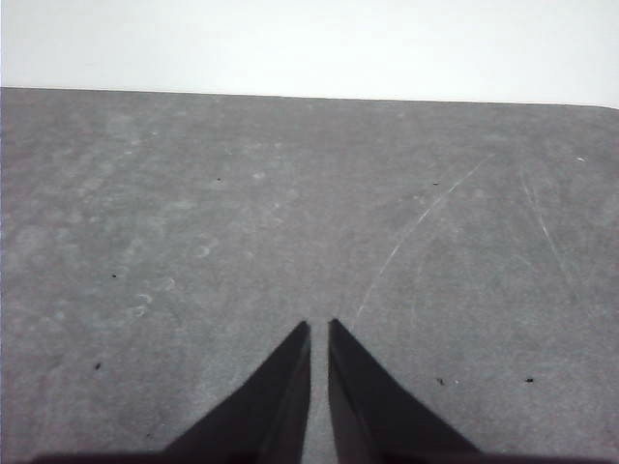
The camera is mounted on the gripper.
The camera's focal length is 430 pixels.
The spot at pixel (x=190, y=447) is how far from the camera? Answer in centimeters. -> Relative to the camera, the spot at pixel (x=190, y=447) sits at a depth of 6.7 centimeters.
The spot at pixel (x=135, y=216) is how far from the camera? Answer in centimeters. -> Relative to the camera, the spot at pixel (x=135, y=216) sits at a depth of 38.6 centimeters.
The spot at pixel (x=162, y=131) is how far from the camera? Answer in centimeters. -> Relative to the camera, the spot at pixel (x=162, y=131) sits at a depth of 55.0 centimeters.
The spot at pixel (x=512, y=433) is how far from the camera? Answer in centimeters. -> Relative to the camera, the spot at pixel (x=512, y=433) sits at a depth of 22.7 centimeters.
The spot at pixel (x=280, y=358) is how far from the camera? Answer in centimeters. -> Relative to the camera, the spot at pixel (x=280, y=358) sits at a depth of 9.8 centimeters.
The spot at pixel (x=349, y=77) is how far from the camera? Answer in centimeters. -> Relative to the camera, the spot at pixel (x=349, y=77) sits at a depth of 66.3 centimeters.
